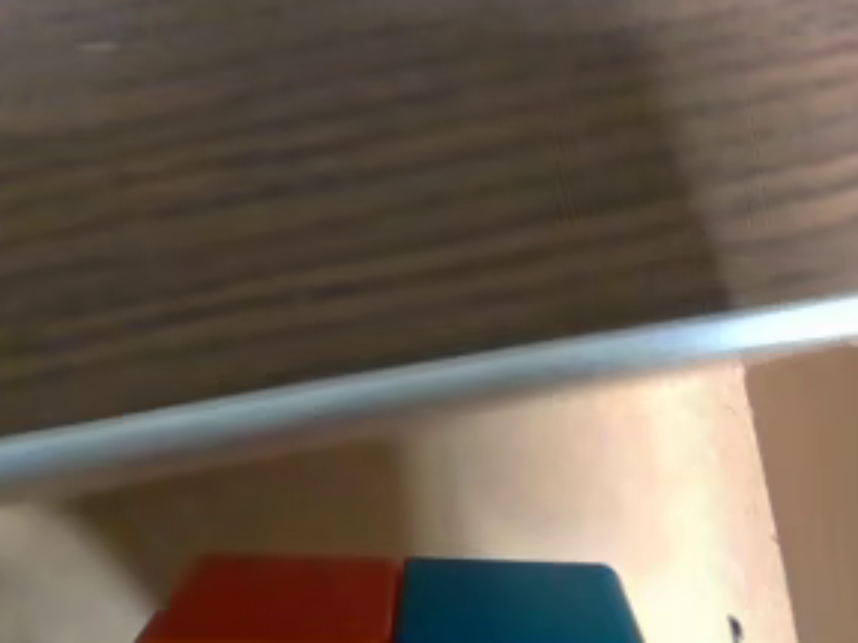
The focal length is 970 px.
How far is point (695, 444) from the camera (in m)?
0.178
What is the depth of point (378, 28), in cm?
18.1
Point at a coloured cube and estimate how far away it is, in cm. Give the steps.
Position in the image: (491, 611)
Endpoints: (402, 612), (632, 615)
Apparent size = √((632 - 402)² + (615 - 612)²) = 230 px
Real size ≈ 2.4 cm
Distance from the camera = focal length · real size / apparent size = 970 · 2.4 / 230 = 10.1 cm
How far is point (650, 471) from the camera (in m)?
0.177
